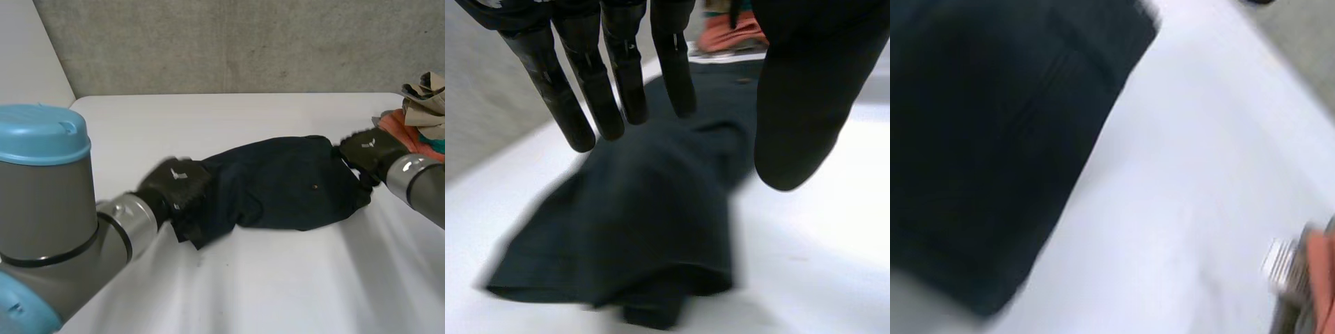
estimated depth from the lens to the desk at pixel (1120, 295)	11.1 inches
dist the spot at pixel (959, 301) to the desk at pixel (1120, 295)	3.6 inches
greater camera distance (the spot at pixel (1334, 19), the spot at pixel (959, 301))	The spot at pixel (1334, 19)
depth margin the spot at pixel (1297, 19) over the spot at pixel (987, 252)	15.7 inches
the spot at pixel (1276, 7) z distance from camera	24.9 inches
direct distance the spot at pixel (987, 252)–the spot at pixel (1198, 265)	5.9 inches
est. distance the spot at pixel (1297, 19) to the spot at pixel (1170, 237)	15.7 inches
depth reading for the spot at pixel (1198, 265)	13.3 inches
